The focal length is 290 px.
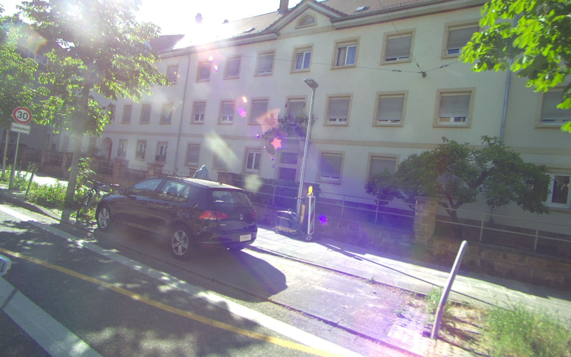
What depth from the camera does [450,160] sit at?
926 centimetres

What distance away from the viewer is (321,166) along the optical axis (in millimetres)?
16113

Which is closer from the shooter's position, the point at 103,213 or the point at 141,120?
the point at 103,213

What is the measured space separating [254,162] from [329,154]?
514 centimetres

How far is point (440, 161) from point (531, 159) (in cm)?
496

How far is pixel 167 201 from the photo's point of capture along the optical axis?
572cm

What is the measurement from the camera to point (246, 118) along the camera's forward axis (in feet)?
61.9

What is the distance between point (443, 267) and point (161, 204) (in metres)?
6.72

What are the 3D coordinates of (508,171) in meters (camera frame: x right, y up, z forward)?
(6.45, 0.41, 8.54)

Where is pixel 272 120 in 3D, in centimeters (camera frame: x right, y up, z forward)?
(-82, 361, 1653)

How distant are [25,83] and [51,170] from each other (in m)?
8.59

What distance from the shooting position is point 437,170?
950cm

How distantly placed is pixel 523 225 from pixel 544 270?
6.05 metres

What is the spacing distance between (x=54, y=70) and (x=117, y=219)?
6981 mm

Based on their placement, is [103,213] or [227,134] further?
[227,134]

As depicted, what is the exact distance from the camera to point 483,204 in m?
12.1

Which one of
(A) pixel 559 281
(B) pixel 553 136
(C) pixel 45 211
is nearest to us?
(A) pixel 559 281

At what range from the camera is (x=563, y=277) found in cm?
627

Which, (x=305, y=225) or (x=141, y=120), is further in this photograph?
(x=141, y=120)

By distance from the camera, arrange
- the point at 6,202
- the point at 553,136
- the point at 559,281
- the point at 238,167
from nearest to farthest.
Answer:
the point at 559,281
the point at 6,202
the point at 553,136
the point at 238,167

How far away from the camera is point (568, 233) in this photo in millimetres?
10750

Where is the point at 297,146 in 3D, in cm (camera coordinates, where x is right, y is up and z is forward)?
(64, 222, 1679)

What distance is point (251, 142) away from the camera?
18565mm
